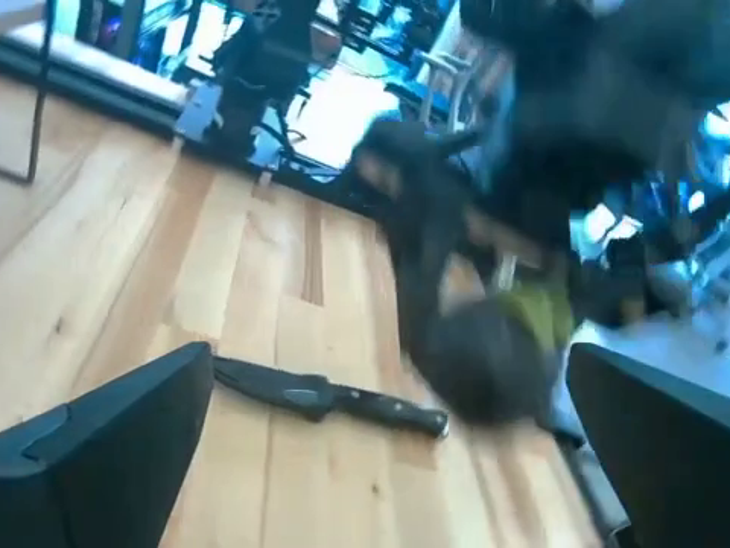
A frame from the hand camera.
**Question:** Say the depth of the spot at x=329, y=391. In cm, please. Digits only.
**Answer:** 35.4

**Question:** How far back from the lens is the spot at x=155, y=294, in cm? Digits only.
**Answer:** 37.3

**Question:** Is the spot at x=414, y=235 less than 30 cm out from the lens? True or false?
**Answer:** True.

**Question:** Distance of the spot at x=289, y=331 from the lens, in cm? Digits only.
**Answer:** 41.0

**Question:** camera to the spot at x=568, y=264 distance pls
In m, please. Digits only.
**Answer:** 0.246

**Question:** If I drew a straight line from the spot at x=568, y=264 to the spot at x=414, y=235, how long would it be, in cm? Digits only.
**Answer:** 8.2

